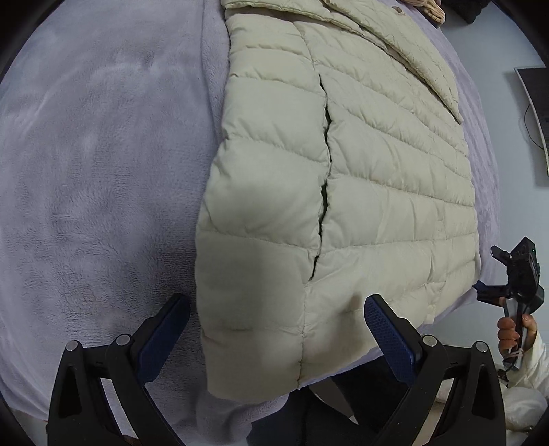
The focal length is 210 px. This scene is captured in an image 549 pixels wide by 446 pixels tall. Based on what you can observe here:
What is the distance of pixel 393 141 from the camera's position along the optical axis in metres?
0.12

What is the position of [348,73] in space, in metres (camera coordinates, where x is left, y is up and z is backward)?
(-0.052, 0.116, -0.115)

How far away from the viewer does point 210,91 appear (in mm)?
111

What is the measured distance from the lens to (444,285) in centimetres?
16.9

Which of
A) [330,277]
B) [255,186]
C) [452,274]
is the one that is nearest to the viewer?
[255,186]

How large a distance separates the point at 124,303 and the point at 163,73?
15.8 cm

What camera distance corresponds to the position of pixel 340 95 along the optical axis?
0.11 meters

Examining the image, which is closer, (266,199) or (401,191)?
(266,199)

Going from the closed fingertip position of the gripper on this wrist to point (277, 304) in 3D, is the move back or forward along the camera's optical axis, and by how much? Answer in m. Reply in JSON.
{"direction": "back", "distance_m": 0.035}

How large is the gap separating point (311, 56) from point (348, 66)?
1.40 inches

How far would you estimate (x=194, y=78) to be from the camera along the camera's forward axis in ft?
0.35

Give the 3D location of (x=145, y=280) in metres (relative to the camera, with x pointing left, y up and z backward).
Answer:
(0.084, -0.030, -0.114)

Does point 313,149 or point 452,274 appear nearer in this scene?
point 313,149

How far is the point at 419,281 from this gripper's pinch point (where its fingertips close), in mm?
119

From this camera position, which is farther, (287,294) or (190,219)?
(190,219)

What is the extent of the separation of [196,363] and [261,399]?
0.183 feet

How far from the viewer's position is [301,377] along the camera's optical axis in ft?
0.34

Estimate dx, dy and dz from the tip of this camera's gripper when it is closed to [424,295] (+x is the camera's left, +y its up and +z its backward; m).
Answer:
(-0.132, -0.021, -0.018)

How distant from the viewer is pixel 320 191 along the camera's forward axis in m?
0.10

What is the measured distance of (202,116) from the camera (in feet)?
0.38

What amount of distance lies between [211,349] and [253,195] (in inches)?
3.10

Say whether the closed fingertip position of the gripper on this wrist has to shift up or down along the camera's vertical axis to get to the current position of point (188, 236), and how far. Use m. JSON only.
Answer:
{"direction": "up", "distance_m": 0.033}

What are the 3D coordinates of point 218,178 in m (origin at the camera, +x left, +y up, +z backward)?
(0.023, 0.022, -0.080)

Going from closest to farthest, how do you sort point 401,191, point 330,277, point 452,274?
point 330,277, point 401,191, point 452,274

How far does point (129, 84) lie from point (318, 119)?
0.13 meters

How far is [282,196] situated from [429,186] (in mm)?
151

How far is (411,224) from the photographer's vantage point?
0.437 ft
